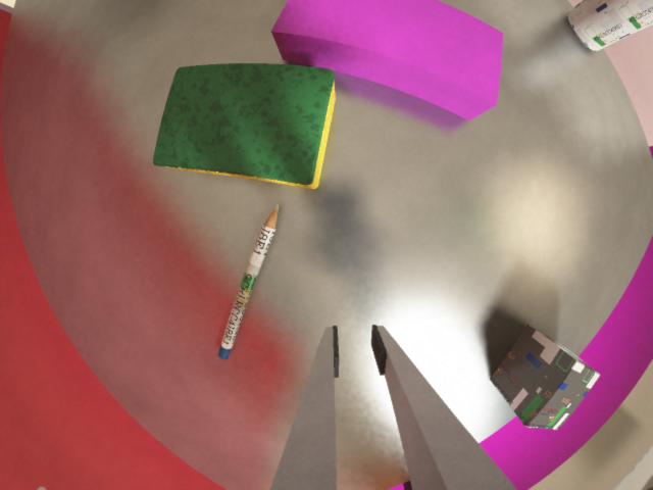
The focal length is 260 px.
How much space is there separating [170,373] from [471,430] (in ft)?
0.945

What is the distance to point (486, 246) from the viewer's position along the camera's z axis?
0.484 ft

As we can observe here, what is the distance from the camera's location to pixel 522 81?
125 mm

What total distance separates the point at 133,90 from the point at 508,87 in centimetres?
29.0

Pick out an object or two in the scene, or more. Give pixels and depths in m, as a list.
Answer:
- pen [248,283]: 0.150 m
- block [399,47]: 0.100 m
- box [543,380]: 0.113 m
- sponge [248,121]: 0.106 m

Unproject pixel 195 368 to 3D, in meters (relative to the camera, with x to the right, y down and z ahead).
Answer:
(-0.107, 0.100, 0.173)

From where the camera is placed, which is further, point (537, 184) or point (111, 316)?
point (111, 316)

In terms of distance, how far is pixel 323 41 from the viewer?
0.103 metres

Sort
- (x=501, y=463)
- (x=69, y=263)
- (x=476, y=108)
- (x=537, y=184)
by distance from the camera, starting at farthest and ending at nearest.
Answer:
(x=501, y=463)
(x=69, y=263)
(x=537, y=184)
(x=476, y=108)

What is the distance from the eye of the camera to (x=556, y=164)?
13.4 cm

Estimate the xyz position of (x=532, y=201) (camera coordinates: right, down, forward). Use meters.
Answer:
(0.148, -0.031, 0.140)

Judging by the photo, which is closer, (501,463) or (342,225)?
(342,225)

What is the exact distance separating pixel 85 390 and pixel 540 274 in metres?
0.539

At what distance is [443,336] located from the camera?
15.9 centimetres

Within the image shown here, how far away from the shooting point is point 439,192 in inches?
5.66

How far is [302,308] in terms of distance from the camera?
160 mm

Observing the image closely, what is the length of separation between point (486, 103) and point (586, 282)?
0.194 m

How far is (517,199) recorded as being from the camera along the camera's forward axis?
0.141 m
